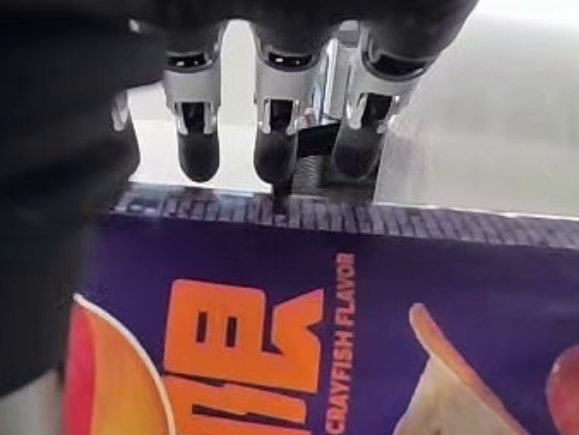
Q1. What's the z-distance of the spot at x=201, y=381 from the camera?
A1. Roughly 0.085m from the viewpoint.

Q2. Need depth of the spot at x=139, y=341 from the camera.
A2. That's 0.085m.

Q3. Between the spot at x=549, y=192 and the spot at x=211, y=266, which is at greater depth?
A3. I'd go with the spot at x=549, y=192.

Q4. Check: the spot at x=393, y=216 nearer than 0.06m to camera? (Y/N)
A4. N

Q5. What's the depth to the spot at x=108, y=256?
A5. I'd estimate 0.086m.

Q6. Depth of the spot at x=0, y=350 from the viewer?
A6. It's 0.051m away.

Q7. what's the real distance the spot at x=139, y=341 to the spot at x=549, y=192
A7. Close to 0.245m.

